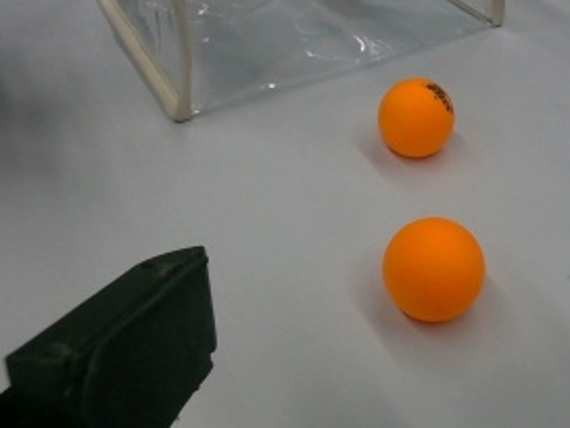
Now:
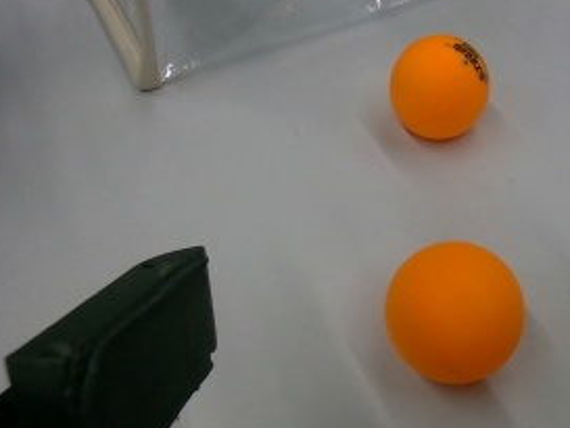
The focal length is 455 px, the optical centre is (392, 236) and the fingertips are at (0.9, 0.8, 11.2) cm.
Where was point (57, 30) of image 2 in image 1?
[101, 75]
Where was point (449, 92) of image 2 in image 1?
[424, 120]
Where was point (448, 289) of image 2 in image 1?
[429, 246]
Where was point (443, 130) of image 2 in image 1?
[420, 149]
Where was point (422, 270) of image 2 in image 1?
[410, 236]
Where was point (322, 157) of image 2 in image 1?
[325, 171]
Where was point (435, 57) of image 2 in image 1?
[412, 94]
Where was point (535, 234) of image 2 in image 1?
[494, 225]
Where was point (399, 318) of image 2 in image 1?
[393, 270]
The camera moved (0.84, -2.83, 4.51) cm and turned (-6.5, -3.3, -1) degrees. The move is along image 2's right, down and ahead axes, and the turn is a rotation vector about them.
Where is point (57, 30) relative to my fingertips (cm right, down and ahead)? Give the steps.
Same point in image 1: (101, 75)
Lens distortion: small
With the camera's turn undone = (101, 75) rotated by (6.5, 3.3, 1) degrees = (127, 16)
Disparity in x = 127 - 57 = 70 px
Pixels from centre = 127 - 392 = -265 px
Depth = (focal length × move right - pixels from centre × move ahead) / disparity = (455 × 0.84 - (-265) × 4.51) / 70 = (382.2 - (-1195.15)) / 70 = 1577.35 / 70 = 22.5 cm
Right of the camera ≈ -16.8 cm
Down from the camera ≈ -10.4 cm
Offset = (right, down, depth) - fingertips = (-16.8, -10.4, 22.5) - (0.9, 0.8, 11.2) = (-17.7, -11.2, 11.3) cm
If I closed now, would that point be between the fingertips? no
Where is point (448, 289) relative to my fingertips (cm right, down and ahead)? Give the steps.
Same point in image 1: (429, 246)
Lens distortion: small
With the camera's turn undone = (429, 246) rotated by (6.5, 3.3, 1) degrees = (456, 195)
Disparity in y = 195 - 289 = -94 px
Pixels from centre = 195 - 236 = -41 px
Depth = (focal length × move down - pixels from centre × move ahead) / disparity = (455 × (-2.83) - (-41) × 4.51) / (-94) = (-1287.65 - (-184.91)) / (-94) = -1102.74 / (-94) = 11.7 cm
Right of the camera = (x - centre x) × depth / focal length = (448 - 392) × 11.7 / 455 = 1.4 cm
Down from the camera = (y - centre y) × depth / focal length = (289 - 236) × 11.7 / 455 = 1.4 cm
Offset = (right, down, depth) - fingertips = (1.4, 1.4, 11.7) - (0.9, 0.8, 11.2) = (0.5, 0.6, 0.5) cm
If I closed now, would that point be between the fingertips? yes
